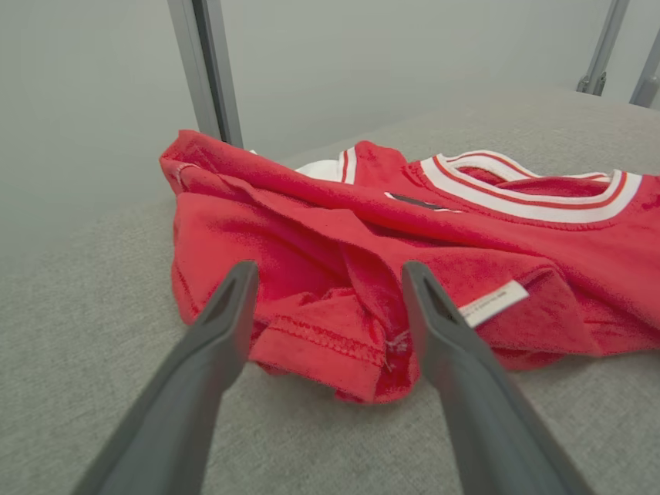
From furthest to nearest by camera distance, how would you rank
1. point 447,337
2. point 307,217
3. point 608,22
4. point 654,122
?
point 608,22 → point 654,122 → point 307,217 → point 447,337

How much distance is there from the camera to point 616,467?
0.126 m

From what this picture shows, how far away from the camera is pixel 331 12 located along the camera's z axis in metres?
0.576

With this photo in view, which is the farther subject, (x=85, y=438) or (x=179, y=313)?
(x=179, y=313)

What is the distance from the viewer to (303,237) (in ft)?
0.565

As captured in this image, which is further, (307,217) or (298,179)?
(298,179)

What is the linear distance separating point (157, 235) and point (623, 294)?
25.6cm

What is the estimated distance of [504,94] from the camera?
0.486 m

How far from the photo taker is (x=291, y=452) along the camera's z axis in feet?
0.444

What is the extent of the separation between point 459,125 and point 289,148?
34.1cm

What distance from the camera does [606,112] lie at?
0.416 metres

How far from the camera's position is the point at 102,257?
23.9 centimetres

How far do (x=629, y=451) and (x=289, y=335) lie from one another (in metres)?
0.130

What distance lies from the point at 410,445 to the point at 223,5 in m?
0.559

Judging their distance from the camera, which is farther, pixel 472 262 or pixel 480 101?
pixel 480 101

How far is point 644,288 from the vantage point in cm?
14.6

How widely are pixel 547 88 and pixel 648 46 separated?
0.838 m

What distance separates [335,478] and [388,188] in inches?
7.13

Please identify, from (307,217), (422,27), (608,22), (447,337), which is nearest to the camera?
(447,337)

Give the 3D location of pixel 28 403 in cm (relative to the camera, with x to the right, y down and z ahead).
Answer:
(-12.5, 6.5, 15.6)

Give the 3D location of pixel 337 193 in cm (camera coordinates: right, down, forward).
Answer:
(0.4, -2.9, 19.9)

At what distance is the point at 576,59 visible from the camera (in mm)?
975

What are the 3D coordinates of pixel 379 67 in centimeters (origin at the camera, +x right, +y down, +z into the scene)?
(9.0, -32.2, 67.3)
